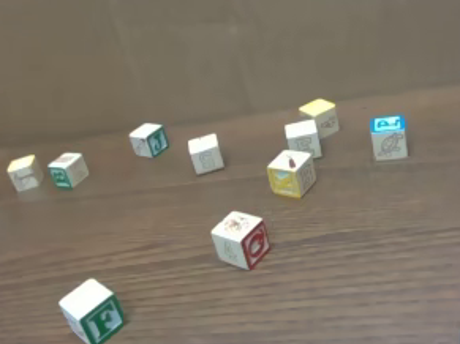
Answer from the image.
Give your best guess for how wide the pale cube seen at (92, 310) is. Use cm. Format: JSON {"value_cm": 3.5}
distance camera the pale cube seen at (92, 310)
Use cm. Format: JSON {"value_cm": 34.8}
